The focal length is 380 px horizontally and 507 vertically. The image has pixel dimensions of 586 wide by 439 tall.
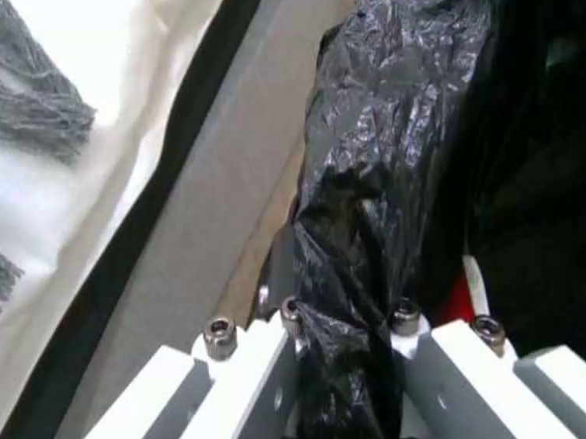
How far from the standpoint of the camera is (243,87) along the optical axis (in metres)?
0.516

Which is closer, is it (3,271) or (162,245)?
(3,271)

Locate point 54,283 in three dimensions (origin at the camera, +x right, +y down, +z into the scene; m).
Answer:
(-0.164, 0.033, 0.262)

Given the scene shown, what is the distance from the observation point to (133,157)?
310 mm

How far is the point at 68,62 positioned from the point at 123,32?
0.047 metres

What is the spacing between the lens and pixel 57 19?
8.96 inches

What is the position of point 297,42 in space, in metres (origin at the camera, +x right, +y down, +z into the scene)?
(0.008, -0.218, 0.620)

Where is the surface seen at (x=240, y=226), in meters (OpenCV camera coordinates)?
(-0.080, 0.008, 0.578)

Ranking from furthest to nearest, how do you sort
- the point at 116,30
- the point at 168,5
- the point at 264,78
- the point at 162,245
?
1. the point at 264,78
2. the point at 162,245
3. the point at 168,5
4. the point at 116,30

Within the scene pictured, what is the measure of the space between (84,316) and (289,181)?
1.202ft

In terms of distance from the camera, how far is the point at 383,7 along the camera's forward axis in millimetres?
135

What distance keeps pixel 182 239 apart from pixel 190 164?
0.072m

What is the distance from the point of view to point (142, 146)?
319 mm

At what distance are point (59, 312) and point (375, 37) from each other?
266 mm

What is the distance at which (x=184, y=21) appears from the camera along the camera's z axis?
34.2cm

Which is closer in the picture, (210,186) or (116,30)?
(116,30)

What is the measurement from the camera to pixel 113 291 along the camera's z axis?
0.390 metres

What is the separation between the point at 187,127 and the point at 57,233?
217 millimetres

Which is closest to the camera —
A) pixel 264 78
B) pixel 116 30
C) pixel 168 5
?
pixel 116 30

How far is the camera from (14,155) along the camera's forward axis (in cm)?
21.9

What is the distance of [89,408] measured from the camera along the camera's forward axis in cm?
41.9

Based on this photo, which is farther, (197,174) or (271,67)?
(271,67)

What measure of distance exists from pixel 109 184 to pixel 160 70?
0.086 m
